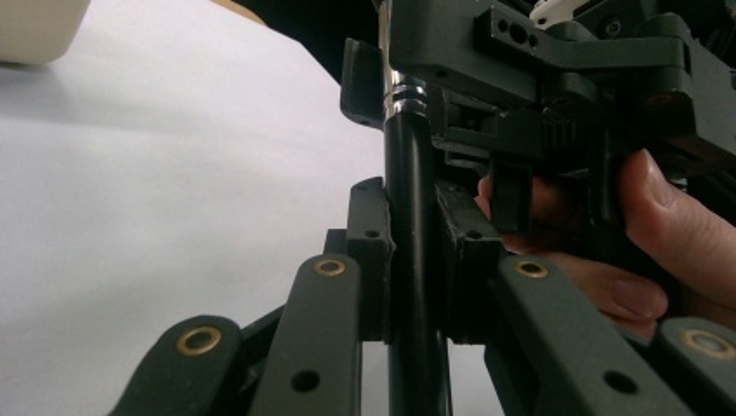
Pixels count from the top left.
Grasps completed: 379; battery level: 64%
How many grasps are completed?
379 grasps
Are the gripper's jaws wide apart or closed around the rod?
Closed around the rod
Please give distance of the point at (184,212) from the black handle at (410,172). Use a full sentence.
The actual distance between the point at (184,212) and the black handle at (410,172) is close to 0.127 metres.
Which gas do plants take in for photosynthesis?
Carbon dioxide
Depth-wise, the point at (532,167) or the black handle at (410,172): which comes first? Use a full sentence.
Comparing how far the point at (532,167) and the black handle at (410,172) are from the camera, the nearer is the black handle at (410,172).
Quick one: the point at (33,260) nearer the lens than the point at (184,212)? Return a boolean.
True
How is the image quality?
The image is a bit soft and grainy, with a bright background and dark foreground parts.
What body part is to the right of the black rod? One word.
Hand
